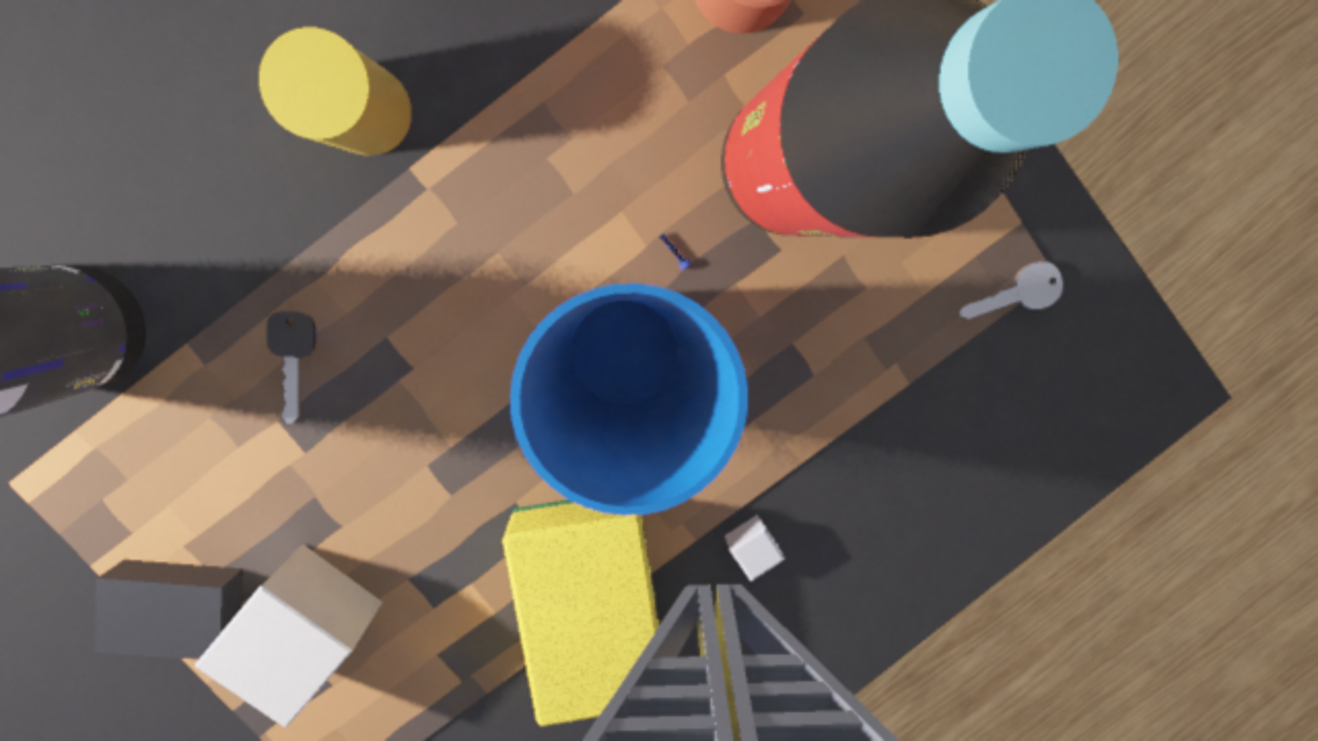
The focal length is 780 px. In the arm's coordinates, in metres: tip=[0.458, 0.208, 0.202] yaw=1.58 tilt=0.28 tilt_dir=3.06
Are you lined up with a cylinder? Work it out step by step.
Cylinder: pixel (332, 93)
Spot straight below the gripper: (639, 338)
Error right in the image ~ -0.112 m
Error up in the image ~ 0.100 m
Image right, in the arm's axes = (cos(yaw), sin(yaw)) = (cos(1.58), sin(1.58)) = (-0.009, 1.000)
Image up, in the arm's axes = (-sin(yaw), cos(yaw)) = (-1.000, -0.009)
Move = error right * image right + error up * image up = -0.112 * (-0.009, 1.000) + 0.100 * (-1.000, -0.009) = (-0.099, -0.113) m
Target = tip + move = (0.458, 0.208) + (-0.099, -0.113) = (0.359, 0.095) m
Length of the move = sqrt((-0.099)**2 + (-0.113)**2) = 0.150 m
Lined up (within 0.02 m)? 0.150 >= 0.02, so no
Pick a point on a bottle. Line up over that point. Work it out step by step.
Bottle: pixel (913, 114)
Spot straight below the gripper: (639, 338)
Error right in the image ~ 0.058 m
Error up in the image ~ 0.074 m
Image right, in the arm's axes = (cos(yaw), sin(yaw)) = (cos(1.58), sin(1.58)) = (-0.009, 1.000)
Image up, in the arm's axes = (-sin(yaw), cos(yaw)) = (-1.000, -0.009)
Move = error right * image right + error up * image up = 0.058 * (-0.009, 1.000) + 0.074 * (-1.000, -0.009) = (-0.075, 0.057) m
Target = tip + move = (0.458, 0.208) + (-0.075, 0.057) = (0.383, 0.265) m
Length of the move = sqrt((-0.075)**2 + 0.057**2) = 0.094 m
Already lined up (within 0.02 m)? 0.094 >= 0.02, so no
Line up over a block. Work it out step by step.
Block: pixel (754, 548)
Spot straight below the gripper: (639, 338)
Error right in the image ~ 0.053 m
Error up in the image ~ -0.100 m
Image right, in the arm's axes = (cos(yaw), sin(yaw)) = (cos(1.58), sin(1.58)) = (-0.009, 1.000)
Image up, in the arm's axes = (-sin(yaw), cos(yaw)) = (-1.000, -0.009)
Move = error right * image right + error up * image up = 0.053 * (-0.009, 1.000) + (-0.100) * (-1.000, -0.009) = (0.100, 0.054) m
Target = tip + move = (0.458, 0.208) + (0.100, 0.054) = (0.558, 0.262) m
Length of the move = sqrt(0.100**2 + 0.054**2) = 0.114 m
Already lined up (within 0.02 m)? 0.114 >= 0.02, so no
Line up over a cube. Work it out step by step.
Cube: pixel (291, 637)
Spot straight below the gripper: (639, 338)
Error right in the image ~ -0.152 m
Error up in the image ~ -0.120 m
Image right, in the arm's axes = (cos(yaw), sin(yaw)) = (cos(1.58), sin(1.58)) = (-0.009, 1.000)
Image up, in the arm's axes = (-sin(yaw), cos(yaw)) = (-1.000, -0.009)
Move = error right * image right + error up * image up = -0.152 * (-0.009, 1.000) + (-0.120) * (-1.000, -0.009) = (0.121, -0.151) m
Target = tip + move = (0.458, 0.208) + (0.121, -0.151) = (0.579, 0.057) m
Length of the move = sqrt(0.121**2 + (-0.151)**2) = 0.193 m
Already lined up (within 0.02 m)? 0.193 >= 0.02, so no
